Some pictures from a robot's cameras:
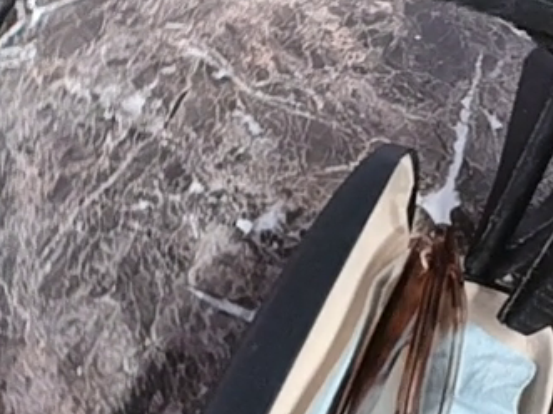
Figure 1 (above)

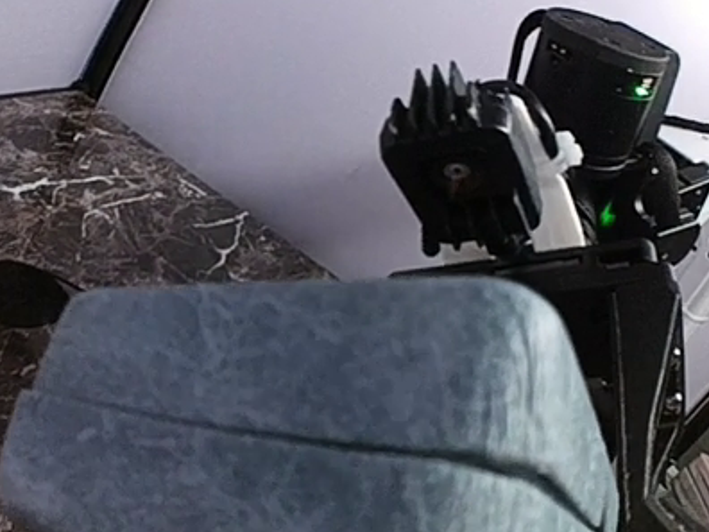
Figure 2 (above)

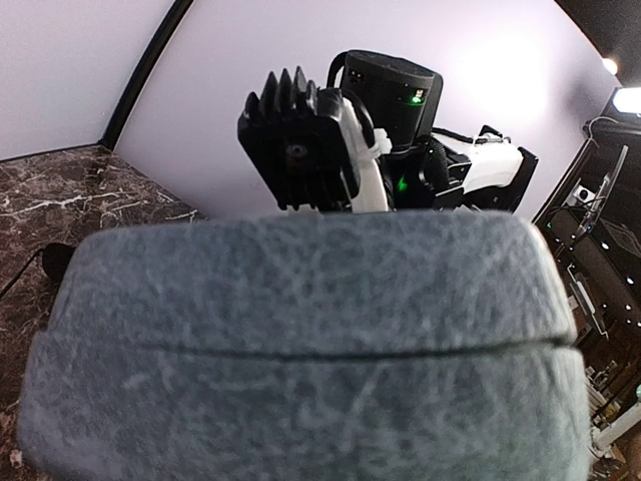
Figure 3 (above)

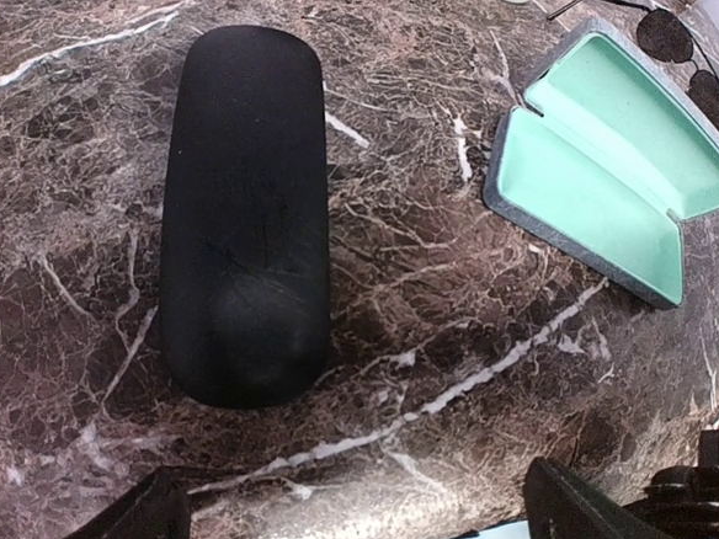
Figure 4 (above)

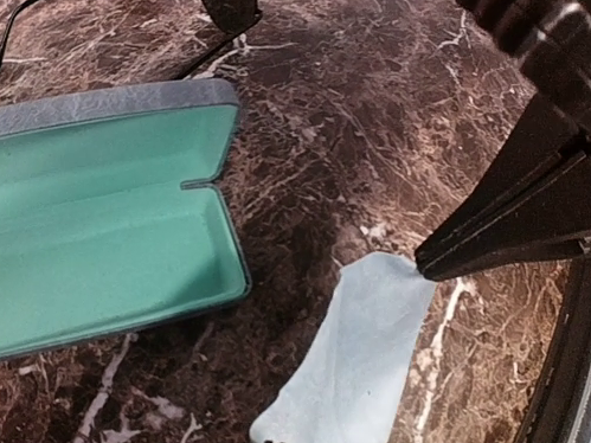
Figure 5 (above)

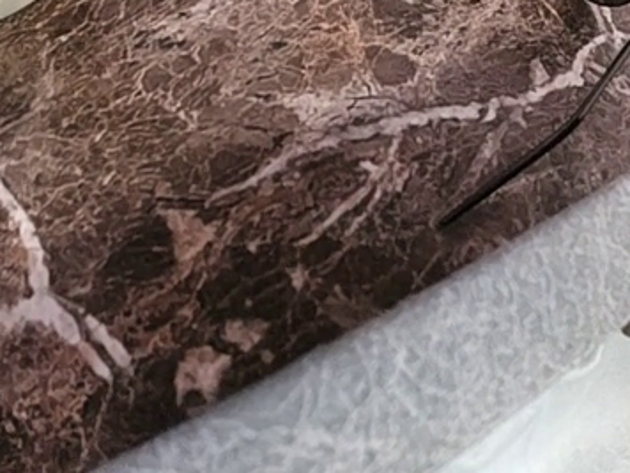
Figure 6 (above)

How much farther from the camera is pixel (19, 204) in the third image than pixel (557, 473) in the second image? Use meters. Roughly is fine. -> 0.32
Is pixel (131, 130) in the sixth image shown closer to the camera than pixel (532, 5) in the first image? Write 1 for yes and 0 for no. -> 0
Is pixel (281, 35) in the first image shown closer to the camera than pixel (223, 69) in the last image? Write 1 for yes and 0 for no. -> 0
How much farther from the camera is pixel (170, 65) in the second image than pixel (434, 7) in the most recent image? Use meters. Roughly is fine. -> 0.61
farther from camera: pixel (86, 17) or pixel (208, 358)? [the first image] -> pixel (86, 17)
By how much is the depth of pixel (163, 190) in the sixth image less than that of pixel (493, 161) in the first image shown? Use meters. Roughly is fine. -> 0.08
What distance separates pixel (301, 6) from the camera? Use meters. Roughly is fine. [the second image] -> 0.75
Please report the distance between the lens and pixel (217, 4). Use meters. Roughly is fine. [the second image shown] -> 0.77
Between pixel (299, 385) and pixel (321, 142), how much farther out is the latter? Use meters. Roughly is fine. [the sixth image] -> 0.11
